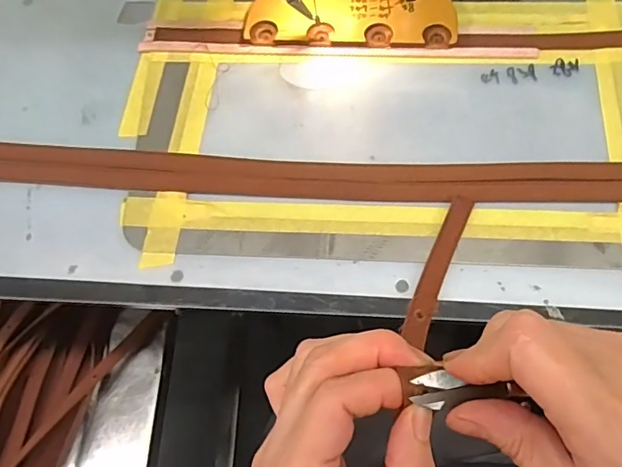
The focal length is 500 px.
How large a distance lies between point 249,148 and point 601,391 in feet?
1.046

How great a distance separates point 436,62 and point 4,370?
1.829 ft

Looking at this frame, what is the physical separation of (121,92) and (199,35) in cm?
8.3

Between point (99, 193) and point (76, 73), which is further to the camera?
point (76, 73)

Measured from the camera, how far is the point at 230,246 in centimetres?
37.0

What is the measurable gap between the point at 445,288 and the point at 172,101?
0.275 metres

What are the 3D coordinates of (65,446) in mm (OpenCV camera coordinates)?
(-267, 236, 583)

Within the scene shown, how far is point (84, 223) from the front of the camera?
0.398 meters

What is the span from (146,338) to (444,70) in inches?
18.14

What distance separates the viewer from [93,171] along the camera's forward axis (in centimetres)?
41.8

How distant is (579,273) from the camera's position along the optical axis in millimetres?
320

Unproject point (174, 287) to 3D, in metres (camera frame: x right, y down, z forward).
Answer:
(-0.093, 0.038, 0.364)

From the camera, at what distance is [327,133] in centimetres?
40.4

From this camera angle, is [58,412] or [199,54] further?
[58,412]

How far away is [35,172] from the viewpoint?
1.396 feet

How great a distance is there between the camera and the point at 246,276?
35.9 cm

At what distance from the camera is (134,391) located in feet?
2.000

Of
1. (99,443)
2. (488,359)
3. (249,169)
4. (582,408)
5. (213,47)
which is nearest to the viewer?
(582,408)

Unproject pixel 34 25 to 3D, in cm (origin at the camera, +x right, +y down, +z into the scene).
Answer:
(-25.0, -19.0, 50.2)

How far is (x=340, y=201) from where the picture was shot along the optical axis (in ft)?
1.223

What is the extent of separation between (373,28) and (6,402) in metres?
0.546

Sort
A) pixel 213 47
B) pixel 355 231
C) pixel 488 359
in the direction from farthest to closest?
pixel 213 47 > pixel 355 231 > pixel 488 359

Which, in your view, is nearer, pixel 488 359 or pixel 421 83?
pixel 488 359
